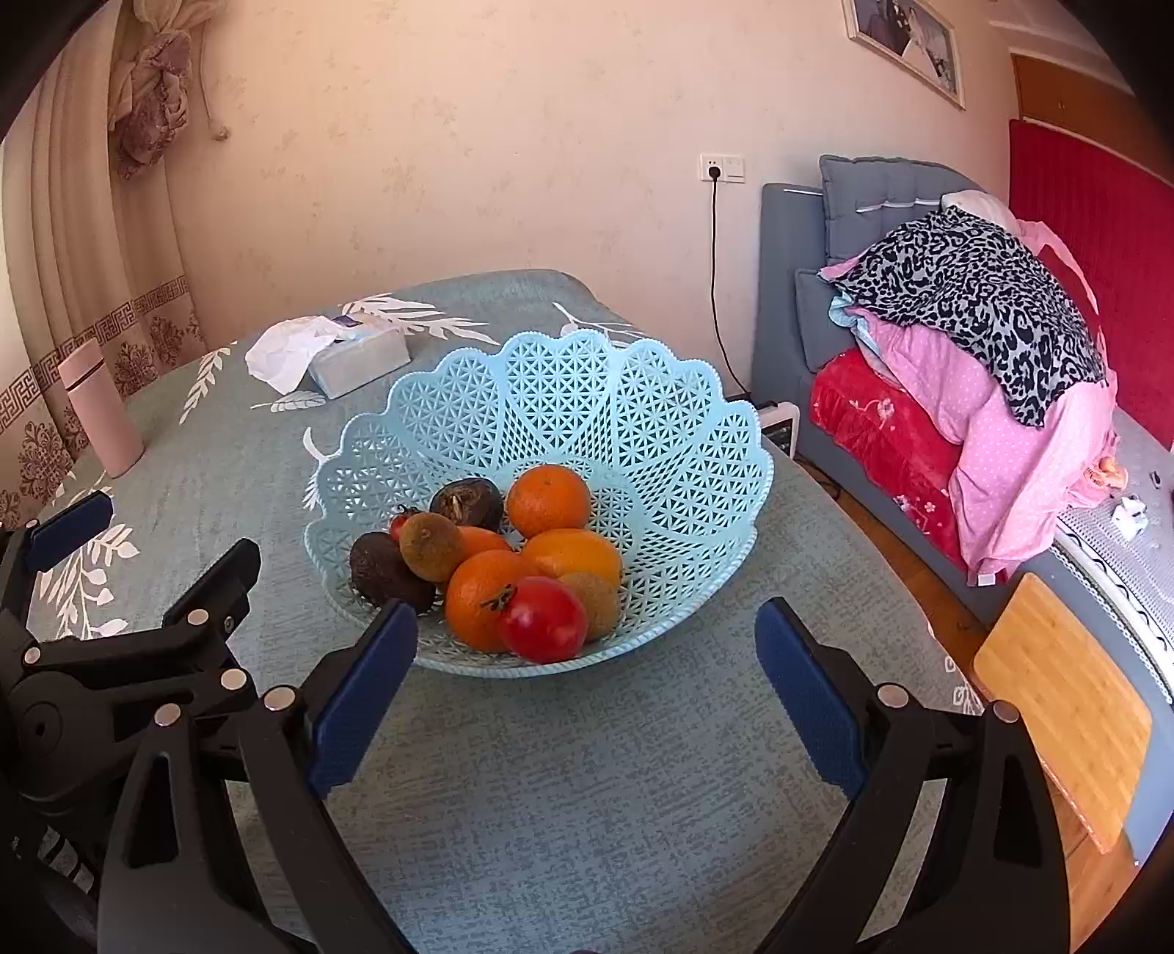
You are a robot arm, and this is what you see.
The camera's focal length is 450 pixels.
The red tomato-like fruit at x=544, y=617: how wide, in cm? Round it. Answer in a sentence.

The estimated width of the red tomato-like fruit at x=544, y=617 is 3 cm.

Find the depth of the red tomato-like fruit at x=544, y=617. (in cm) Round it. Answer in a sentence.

The camera is separated from the red tomato-like fruit at x=544, y=617 by 13 cm.

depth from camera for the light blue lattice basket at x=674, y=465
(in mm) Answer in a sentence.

The depth of the light blue lattice basket at x=674, y=465 is 242 mm.

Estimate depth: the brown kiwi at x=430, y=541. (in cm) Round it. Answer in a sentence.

The distance between the lens and the brown kiwi at x=430, y=541 is 16 cm.

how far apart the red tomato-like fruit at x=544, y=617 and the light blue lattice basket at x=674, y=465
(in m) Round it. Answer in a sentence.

The real-world distance between the red tomato-like fruit at x=544, y=617 and the light blue lattice basket at x=674, y=465 is approximately 0.14 m.

